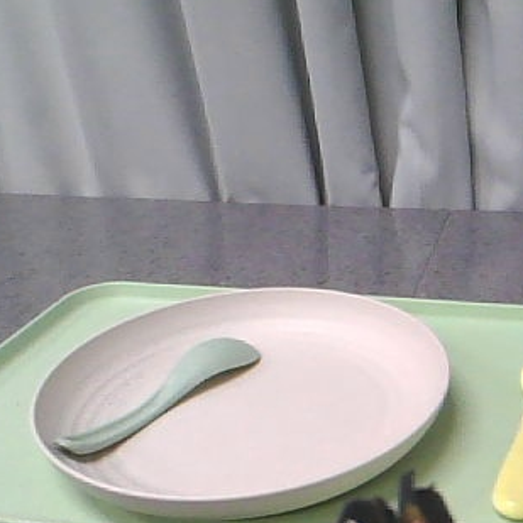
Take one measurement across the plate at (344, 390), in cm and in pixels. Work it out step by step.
Actual size ~ 21.7 cm
Opposite edges: (33, 427), (446, 381)
Size in pixels = sqrt((446 - 33)**2 + (427 - 381)**2) = 416 px
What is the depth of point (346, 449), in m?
0.446
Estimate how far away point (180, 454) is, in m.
0.444
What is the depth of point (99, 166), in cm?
87.8
